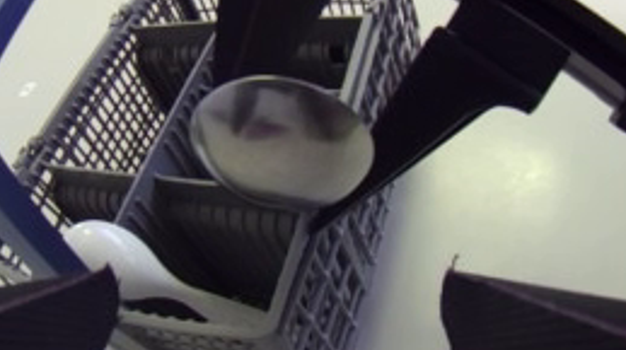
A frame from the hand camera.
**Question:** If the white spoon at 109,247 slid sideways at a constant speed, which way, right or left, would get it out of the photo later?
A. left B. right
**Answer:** B

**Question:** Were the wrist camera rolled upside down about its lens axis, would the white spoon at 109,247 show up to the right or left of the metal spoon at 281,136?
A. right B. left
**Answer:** A

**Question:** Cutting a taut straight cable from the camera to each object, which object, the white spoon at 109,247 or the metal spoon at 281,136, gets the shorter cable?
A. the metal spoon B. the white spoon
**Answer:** A

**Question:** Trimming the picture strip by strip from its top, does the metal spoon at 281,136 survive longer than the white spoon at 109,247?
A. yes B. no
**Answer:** B

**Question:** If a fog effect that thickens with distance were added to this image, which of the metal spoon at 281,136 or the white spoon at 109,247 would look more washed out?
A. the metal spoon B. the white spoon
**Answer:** B

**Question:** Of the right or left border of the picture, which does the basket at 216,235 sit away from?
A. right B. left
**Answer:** A

